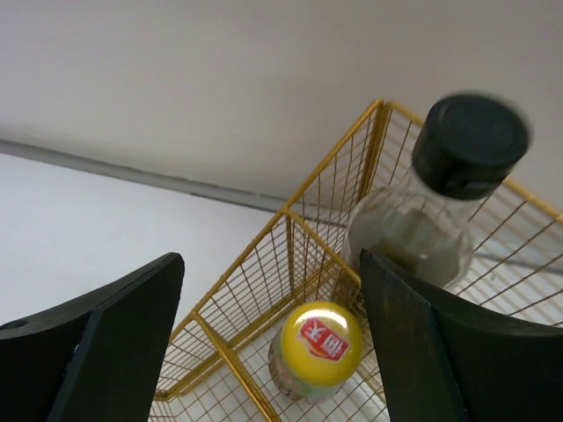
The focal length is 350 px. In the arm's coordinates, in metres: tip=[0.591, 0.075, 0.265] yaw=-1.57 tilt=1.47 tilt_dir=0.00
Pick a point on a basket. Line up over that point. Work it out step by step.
Basket: pixel (214, 380)
Spot straight below the gripper: (292, 365)
Gap right in the picture ≈ -0.077 m
Gap up in the picture ≈ -0.012 m
Picture right, in the arm's axes = (cos(yaw), sin(yaw)) = (cos(-1.57), sin(-1.57)) = (0.001, -1.000)
Picture up, in the arm's axes = (-sin(yaw), cos(yaw)) = (1.000, 0.001)
Move = gap right × picture right + gap up × picture up = -0.077 × (0.001, -1.000) + (-0.012) × (1.000, 0.001) = (-0.012, 0.077) m
Target = tip + move = (0.591, 0.075) + (-0.012, 0.077) = (0.579, 0.152) m
Distance to move = √((-0.012)² + 0.077²) = 0.078 m
Lined up already (within 0.02 m)? 0.078 ≥ 0.02, so no
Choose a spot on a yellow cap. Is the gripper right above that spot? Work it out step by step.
Yellow cap: pixel (321, 333)
Spot straight below the gripper: (292, 365)
Gap right in the picture ≈ 0.019 m
Gap up in the picture ≈ -0.030 m (measured in the arm's xy plane; from this camera angle, the point appears above the landing spot)
Picture right, in the arm's axes = (cos(yaw), sin(yaw)) = (cos(-1.57), sin(-1.57)) = (0.001, -1.000)
Picture up, in the arm's axes = (-sin(yaw), cos(yaw)) = (1.000, 0.001)
Move = gap right × picture right + gap up × picture up = 0.019 × (0.001, -1.000) + (-0.030) × (1.000, 0.001) = (-0.030, -0.019) m
Target = tip + move = (0.591, 0.075) + (-0.030, -0.019) = (0.561, 0.056) m
Distance to move = √((-0.030)² + (-0.019)²) = 0.036 m
Lined up (within 0.02 m)? 0.036 ≥ 0.02, so no
